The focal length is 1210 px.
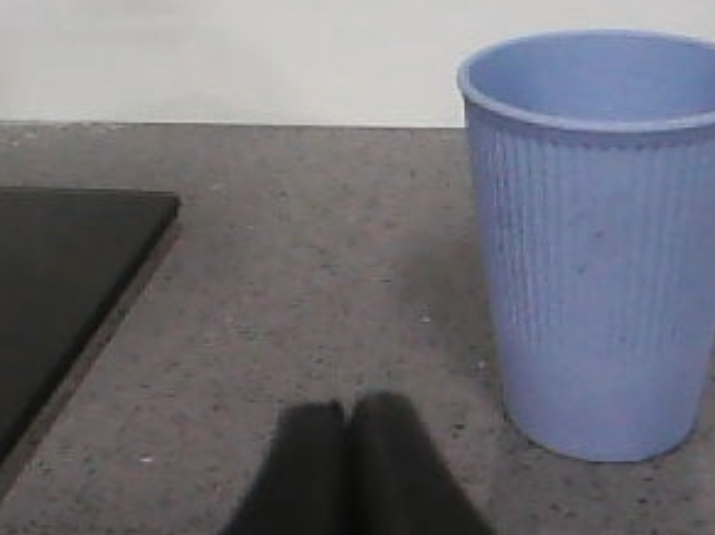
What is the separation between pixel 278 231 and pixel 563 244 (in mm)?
203

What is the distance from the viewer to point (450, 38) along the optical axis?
568 millimetres

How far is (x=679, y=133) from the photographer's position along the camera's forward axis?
11.11 inches

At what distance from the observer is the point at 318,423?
0.351 feet

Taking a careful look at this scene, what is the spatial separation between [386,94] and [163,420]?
0.854 ft

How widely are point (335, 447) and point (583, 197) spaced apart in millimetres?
206

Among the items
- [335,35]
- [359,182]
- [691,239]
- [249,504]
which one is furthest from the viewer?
[335,35]

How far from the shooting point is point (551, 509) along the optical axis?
32.9 cm

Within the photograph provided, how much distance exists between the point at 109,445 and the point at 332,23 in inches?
10.83

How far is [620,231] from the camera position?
0.975 feet

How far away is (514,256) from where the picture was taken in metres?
0.321

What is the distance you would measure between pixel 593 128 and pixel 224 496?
0.144 metres

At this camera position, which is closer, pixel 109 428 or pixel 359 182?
pixel 109 428

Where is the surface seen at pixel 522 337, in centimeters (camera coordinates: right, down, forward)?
(4.5, 1.9, 33.7)

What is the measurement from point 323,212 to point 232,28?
12.7cm

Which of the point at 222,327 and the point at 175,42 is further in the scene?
the point at 175,42

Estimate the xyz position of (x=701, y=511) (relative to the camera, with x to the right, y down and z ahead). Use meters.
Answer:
(0.090, 0.063, 0.327)

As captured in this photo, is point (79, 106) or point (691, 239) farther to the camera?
point (79, 106)

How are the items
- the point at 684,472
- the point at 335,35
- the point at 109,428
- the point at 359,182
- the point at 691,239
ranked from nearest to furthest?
the point at 691,239 < the point at 684,472 < the point at 109,428 < the point at 359,182 < the point at 335,35

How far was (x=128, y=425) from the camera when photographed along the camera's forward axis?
0.372m

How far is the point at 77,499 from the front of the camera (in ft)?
1.119

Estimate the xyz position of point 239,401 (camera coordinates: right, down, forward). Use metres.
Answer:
(-0.037, 0.041, 0.382)

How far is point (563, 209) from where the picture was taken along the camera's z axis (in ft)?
0.987
